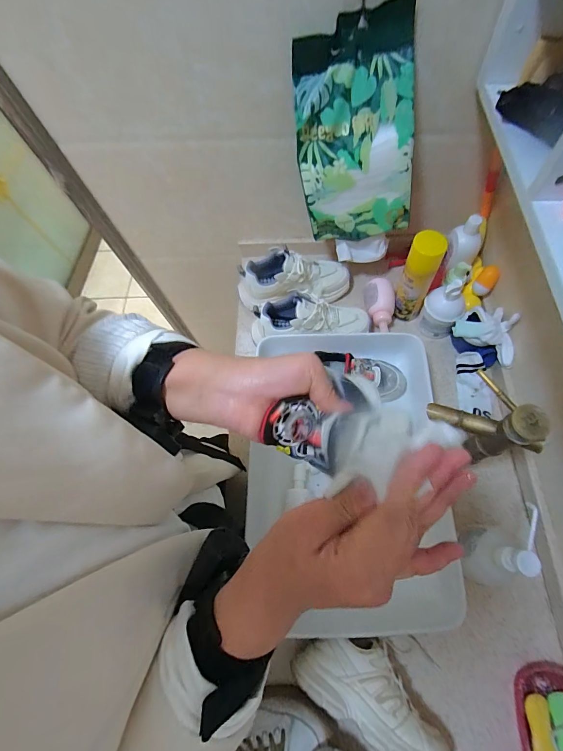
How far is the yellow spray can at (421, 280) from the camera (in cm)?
70.2
